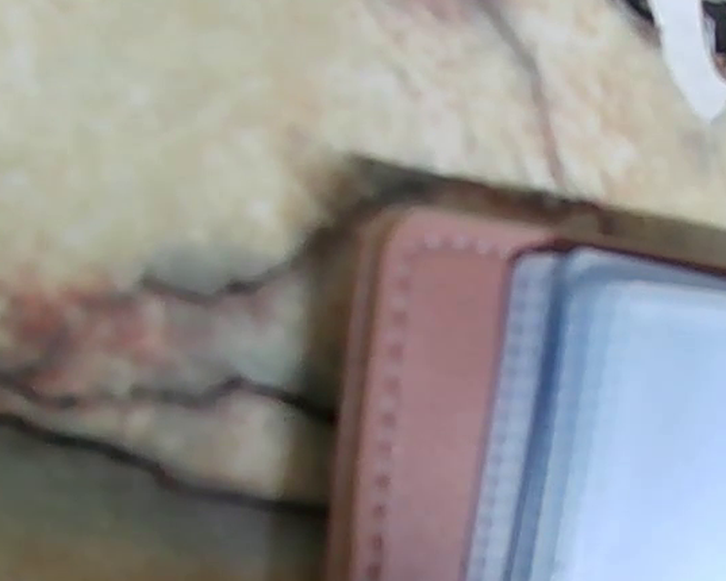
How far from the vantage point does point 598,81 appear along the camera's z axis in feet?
0.34

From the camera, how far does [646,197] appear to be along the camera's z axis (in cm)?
10.9

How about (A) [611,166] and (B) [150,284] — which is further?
(A) [611,166]

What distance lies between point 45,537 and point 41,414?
0.40 inches

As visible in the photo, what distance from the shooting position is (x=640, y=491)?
9.0 centimetres

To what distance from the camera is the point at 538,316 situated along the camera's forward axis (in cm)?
8.4

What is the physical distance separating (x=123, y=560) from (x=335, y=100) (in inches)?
1.79

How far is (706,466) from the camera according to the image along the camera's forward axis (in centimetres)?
9.5

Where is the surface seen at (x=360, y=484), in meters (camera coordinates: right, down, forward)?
(0.000, 0.017, 0.079)

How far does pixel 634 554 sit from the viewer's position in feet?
0.30

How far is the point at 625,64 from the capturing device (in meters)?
0.11

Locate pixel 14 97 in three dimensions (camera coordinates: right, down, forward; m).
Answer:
(-0.028, -0.016, 0.067)

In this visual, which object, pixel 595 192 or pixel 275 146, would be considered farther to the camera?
pixel 595 192

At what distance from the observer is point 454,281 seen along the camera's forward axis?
0.08 m
